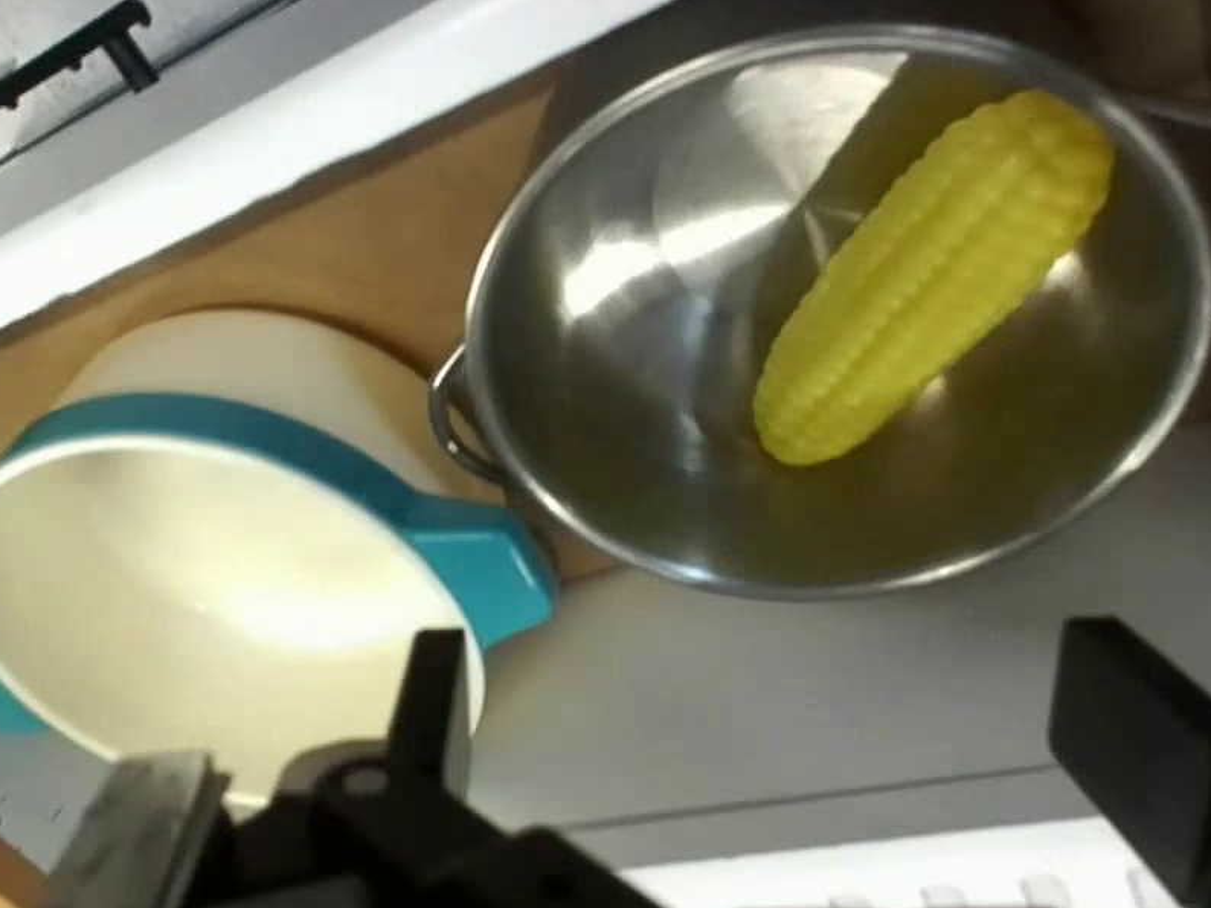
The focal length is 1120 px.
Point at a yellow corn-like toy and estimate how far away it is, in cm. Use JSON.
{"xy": [982, 214], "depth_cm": 19.9}
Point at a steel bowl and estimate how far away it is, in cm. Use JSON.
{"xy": [677, 222], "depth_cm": 23.2}
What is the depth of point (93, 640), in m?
0.30
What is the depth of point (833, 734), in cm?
22.9
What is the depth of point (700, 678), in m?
0.26
